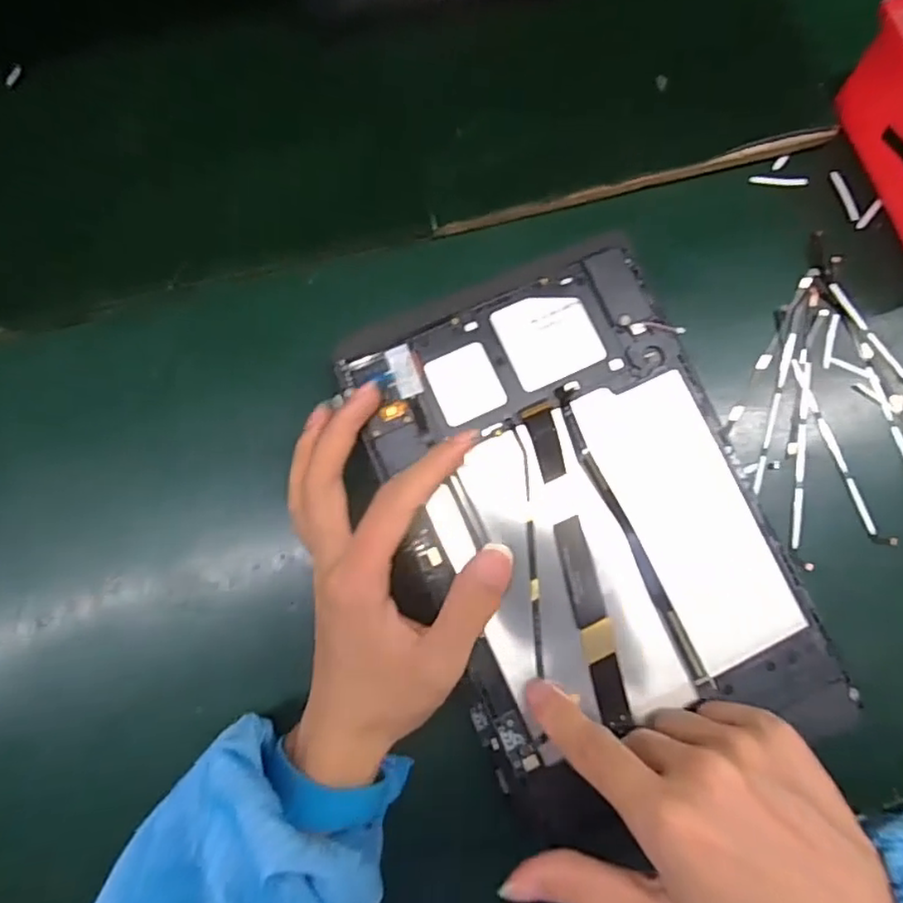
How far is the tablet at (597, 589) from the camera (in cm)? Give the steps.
Endpoints: (382, 322), (641, 865)
Real span: about 26.9 cm
Span in the image = sqrt((641 - 382)^2 + (865 - 322)^2) = 602 px
Focal length: about 640 px
Depth = focal length * real span / span in the image = 640 * 26.9 / 602 = 28.6 cm
